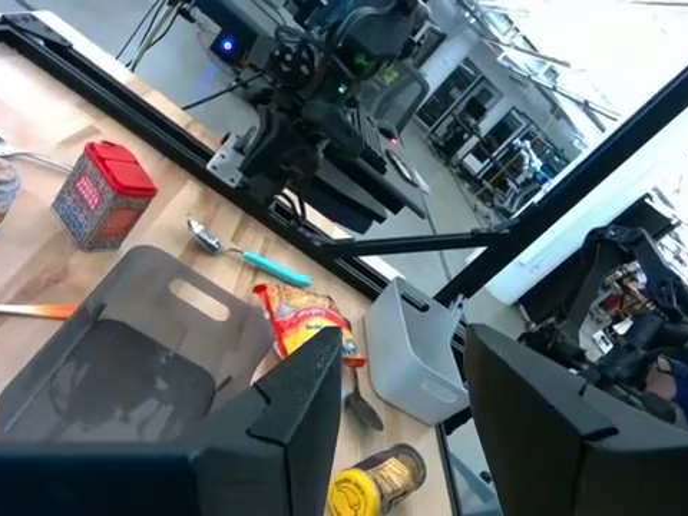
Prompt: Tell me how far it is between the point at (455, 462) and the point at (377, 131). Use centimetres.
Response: Approximately 107.7 cm

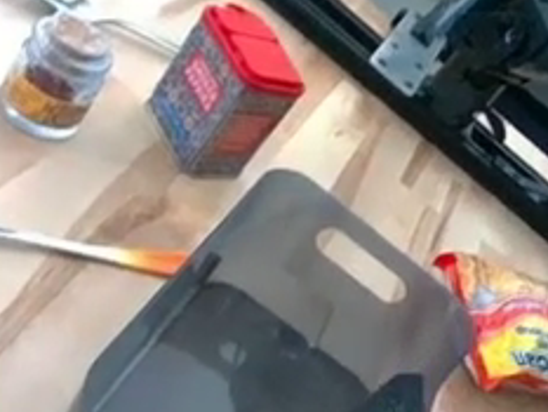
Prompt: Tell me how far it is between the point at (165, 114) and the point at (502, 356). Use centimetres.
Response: Approximately 26.3 cm

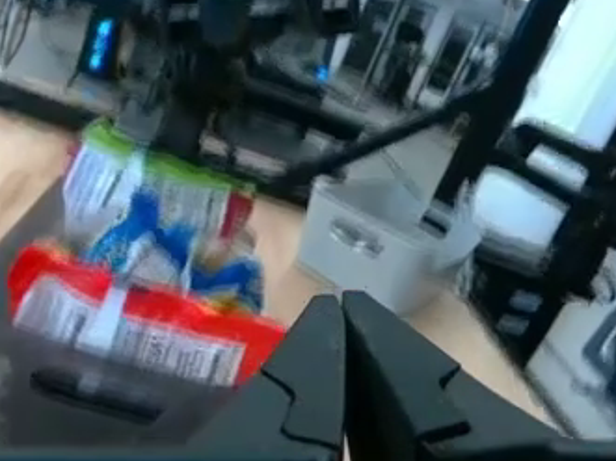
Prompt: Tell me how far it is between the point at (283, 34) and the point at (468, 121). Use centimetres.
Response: Approximately 31.1 cm

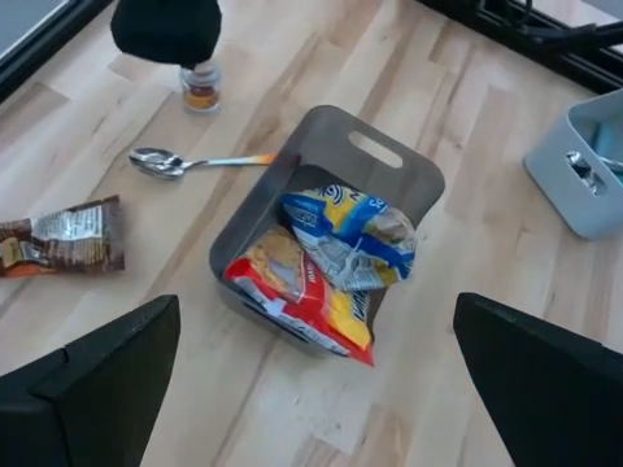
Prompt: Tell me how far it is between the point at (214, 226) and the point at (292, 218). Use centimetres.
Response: Approximately 8.4 cm

